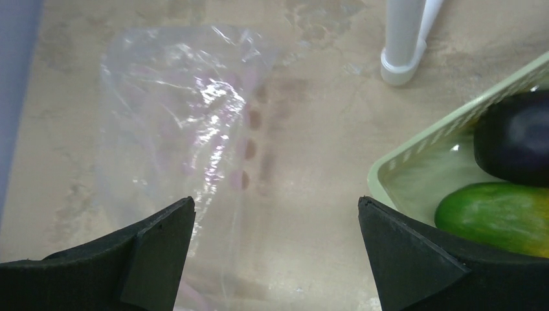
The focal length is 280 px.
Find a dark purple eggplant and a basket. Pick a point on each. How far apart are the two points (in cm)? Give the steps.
Dark purple eggplant: at (511, 129), depth ≈ 21.5 cm
Basket: at (460, 120), depth ≈ 22.5 cm
Gap in the image plane ≈ 3.5 cm
Depth gap = 22.5 - 21.5 = 1.0 cm
Distance = √(gap in the image plane² + depth gap²) = √(3.5² + 1.0²) = 3.6 cm
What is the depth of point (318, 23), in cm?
34.5
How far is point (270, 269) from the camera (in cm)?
33.0
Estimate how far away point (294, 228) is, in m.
0.327
